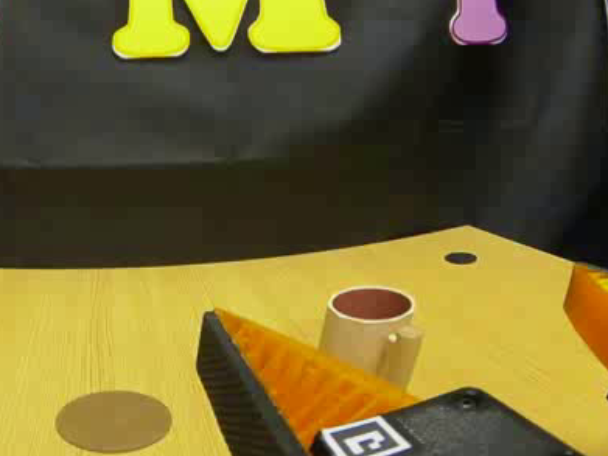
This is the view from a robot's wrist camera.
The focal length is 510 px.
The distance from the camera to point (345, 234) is 83 centimetres.
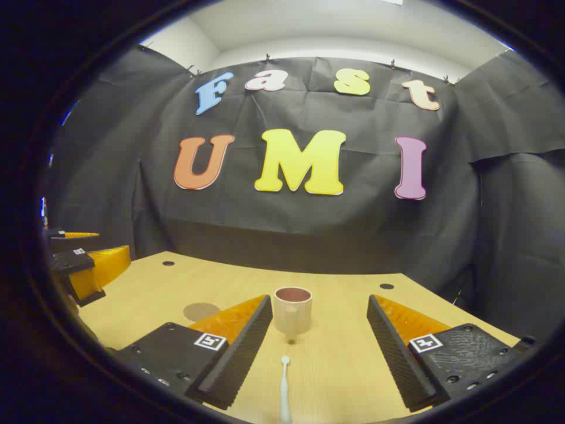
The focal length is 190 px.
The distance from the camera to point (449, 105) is 53 centimetres.
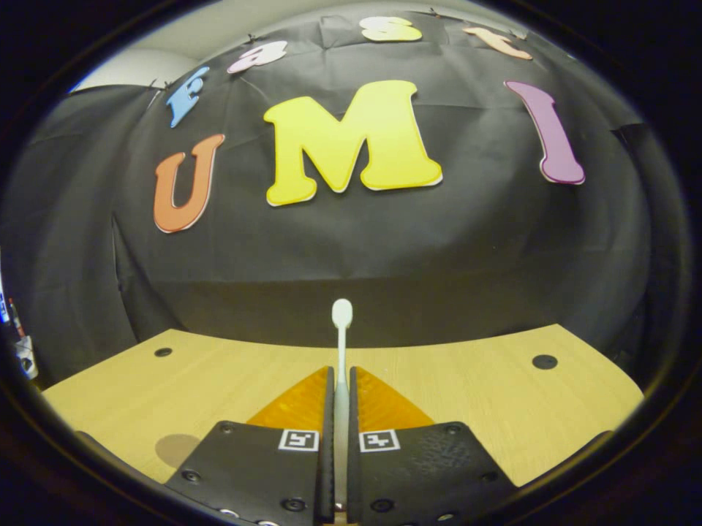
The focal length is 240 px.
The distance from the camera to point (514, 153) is 31 centimetres.
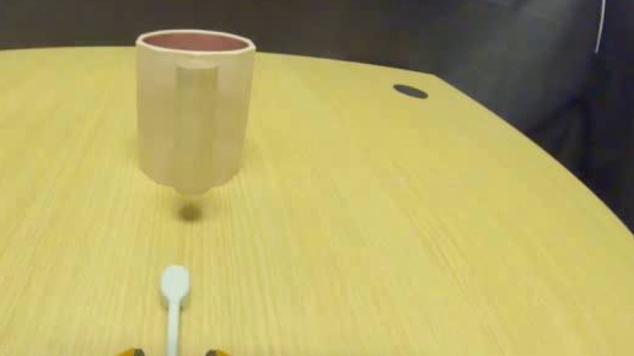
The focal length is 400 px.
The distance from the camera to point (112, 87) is 38 centimetres.
